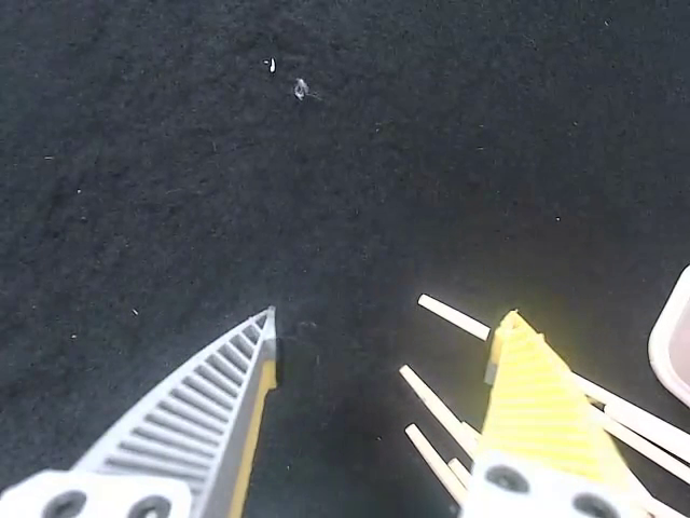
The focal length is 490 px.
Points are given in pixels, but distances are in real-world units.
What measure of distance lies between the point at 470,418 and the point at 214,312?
10.9cm

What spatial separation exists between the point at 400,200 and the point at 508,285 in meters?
0.06

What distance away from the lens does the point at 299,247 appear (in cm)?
20.3

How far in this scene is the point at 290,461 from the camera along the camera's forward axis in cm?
17.9

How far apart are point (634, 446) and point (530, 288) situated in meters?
0.08

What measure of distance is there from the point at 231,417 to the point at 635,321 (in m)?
0.20

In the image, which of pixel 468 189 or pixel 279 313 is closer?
pixel 279 313

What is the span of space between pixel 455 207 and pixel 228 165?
10.2cm

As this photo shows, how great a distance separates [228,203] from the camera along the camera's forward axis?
0.668 ft

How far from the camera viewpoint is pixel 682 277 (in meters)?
0.23

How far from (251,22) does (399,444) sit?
195 mm

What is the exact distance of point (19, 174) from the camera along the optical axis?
0.19m

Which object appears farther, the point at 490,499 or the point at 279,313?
the point at 279,313

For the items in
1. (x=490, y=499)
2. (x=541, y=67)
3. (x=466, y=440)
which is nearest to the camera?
(x=490, y=499)

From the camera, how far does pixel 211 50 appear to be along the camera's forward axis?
221mm

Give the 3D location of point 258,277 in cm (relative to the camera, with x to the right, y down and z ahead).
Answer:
(-3.0, 1.0, 19.7)

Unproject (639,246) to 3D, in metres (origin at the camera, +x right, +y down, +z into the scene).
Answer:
(0.146, -0.002, 0.235)

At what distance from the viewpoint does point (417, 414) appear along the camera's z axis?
192mm

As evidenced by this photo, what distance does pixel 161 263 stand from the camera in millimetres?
192

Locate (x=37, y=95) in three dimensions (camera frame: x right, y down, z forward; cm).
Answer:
(-12.2, -6.4, 20.3)

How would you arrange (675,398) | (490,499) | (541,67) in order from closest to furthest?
1. (490,499)
2. (675,398)
3. (541,67)

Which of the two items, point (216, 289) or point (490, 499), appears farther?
point (216, 289)

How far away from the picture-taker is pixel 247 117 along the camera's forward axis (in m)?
0.22
